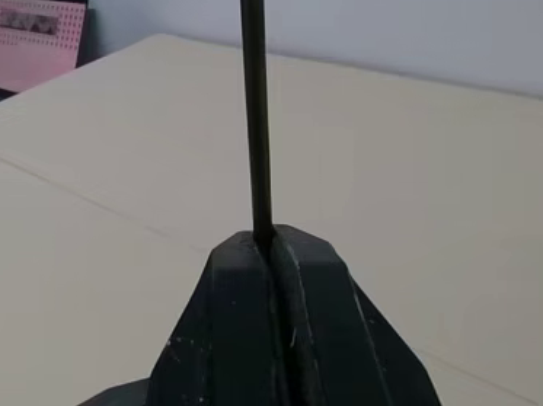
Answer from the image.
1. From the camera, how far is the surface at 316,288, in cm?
7.4cm
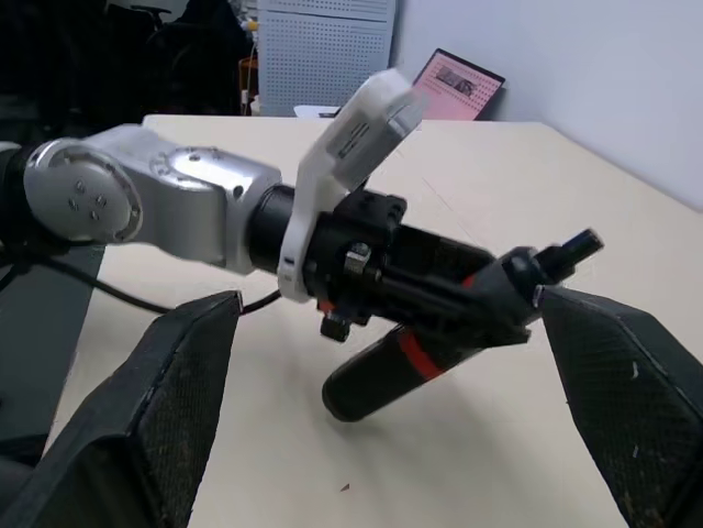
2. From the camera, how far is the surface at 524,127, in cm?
85.7cm
